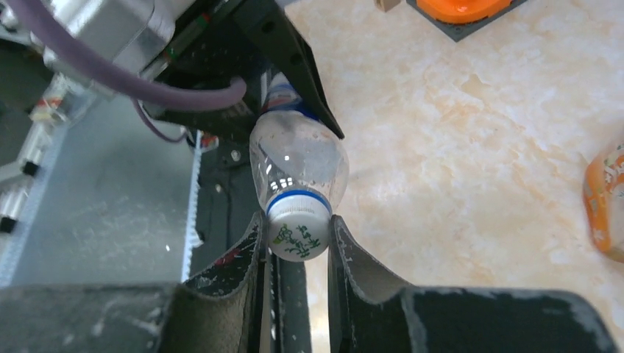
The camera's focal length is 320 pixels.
Input: How far away does pixel column 549, row 143 sit from the point where this was shot?
Output: 333 mm.
Input: How far apart are pixel column 215, row 171 and pixel column 99, row 229 in real space, point to point?
Output: 216 mm.
Input: Quick one: depth of pixel column 99, row 229?
Output: 498 mm.
Input: Camera-to-pixel column 337, row 184 range?
Output: 170 mm.
Input: For the log: distance between pixel column 337, row 184 and pixel column 549, row 143?
Output: 292 mm.
